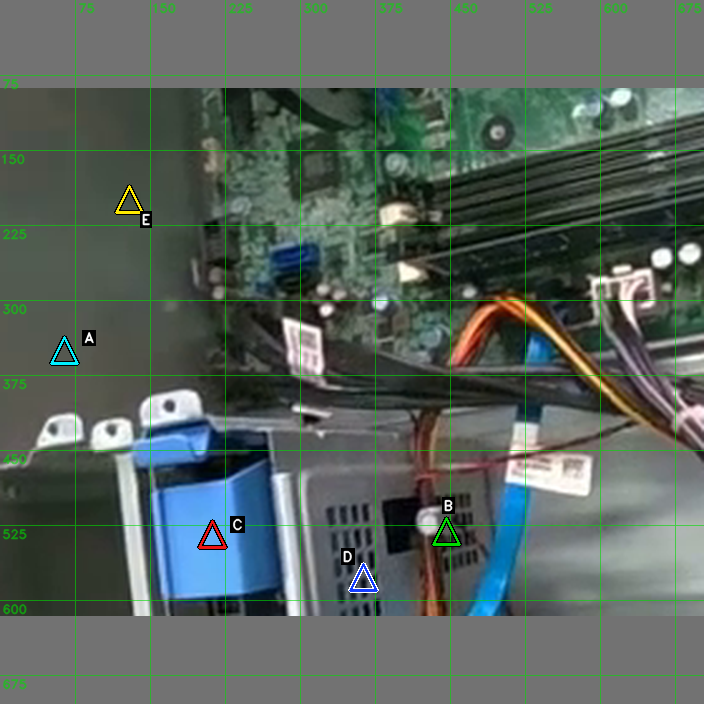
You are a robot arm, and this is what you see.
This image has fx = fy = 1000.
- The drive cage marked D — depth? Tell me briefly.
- Around 0.261 m.
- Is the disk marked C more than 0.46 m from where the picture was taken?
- no
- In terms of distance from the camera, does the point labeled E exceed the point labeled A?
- yes
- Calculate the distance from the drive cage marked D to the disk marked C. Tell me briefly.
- It's about 0.051 m.
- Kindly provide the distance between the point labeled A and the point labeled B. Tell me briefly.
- Just about 0.126 m.
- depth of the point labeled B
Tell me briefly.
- It's about 0.298 m away.
